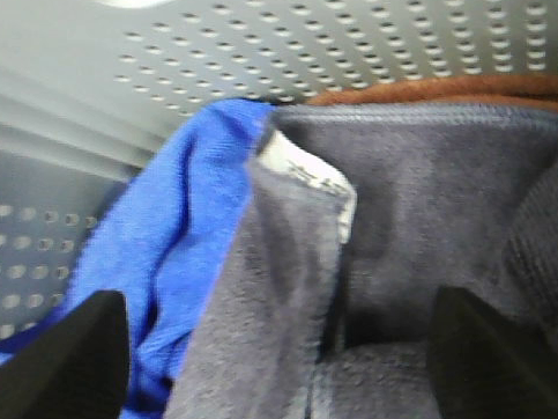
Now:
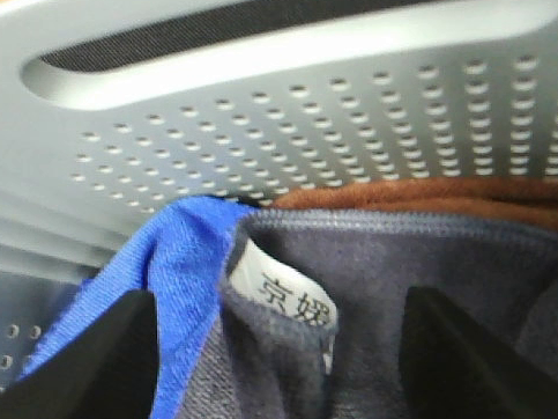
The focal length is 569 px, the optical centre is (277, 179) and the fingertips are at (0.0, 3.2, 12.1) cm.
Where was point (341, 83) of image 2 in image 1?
out of view
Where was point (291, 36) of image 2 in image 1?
out of view
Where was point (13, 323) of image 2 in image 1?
[71, 212]
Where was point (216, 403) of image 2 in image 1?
[249, 272]
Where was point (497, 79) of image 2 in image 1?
out of view
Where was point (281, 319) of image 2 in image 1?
[302, 187]
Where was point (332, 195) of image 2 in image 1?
[357, 95]
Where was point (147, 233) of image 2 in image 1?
[186, 131]
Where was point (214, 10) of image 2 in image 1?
out of view
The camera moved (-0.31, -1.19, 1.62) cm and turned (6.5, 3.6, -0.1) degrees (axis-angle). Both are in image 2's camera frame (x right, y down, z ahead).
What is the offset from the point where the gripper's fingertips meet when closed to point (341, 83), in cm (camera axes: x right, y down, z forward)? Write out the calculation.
Match in image 1: out of view, so can't triangulate
Depth by eye ~ 13.6 cm
Right of the camera = (x - centre x) * depth / focal length = (341 - 277) * 13.6 / 569 = 1.5 cm
Down from the camera = (y - centre y) * depth / focal length = (83 - 179) * 13.6 / 569 = -2.3 cm
From the fingertips = (right, down, depth) - fingertips = (1.5, -2.3, 13.6) - (0.0, 3.2, 12.1) = (1.5, -5.5, 1.5) cm
Would the fingertips close on that exact spot? no
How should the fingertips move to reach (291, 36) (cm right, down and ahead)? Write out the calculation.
Match in image 1: out of view, so can't triangulate
Depth by eye ~ 13.0 cm
Right of the camera = (x - centre x) * depth / focal length = (291 - 277) * 13.0 / 569 = 0.3 cm
Down from the camera = (y - centre y) * depth / focal length = (36 - 179) * 13.0 / 569 = -3.3 cm
From the fingertips = (right, down, depth) - fingertips = (0.3, -3.3, 13.0) - (0.0, 3.2, 12.1) = (0.3, -6.5, 0.9) cm
Would the fingertips close on that exact spot? no
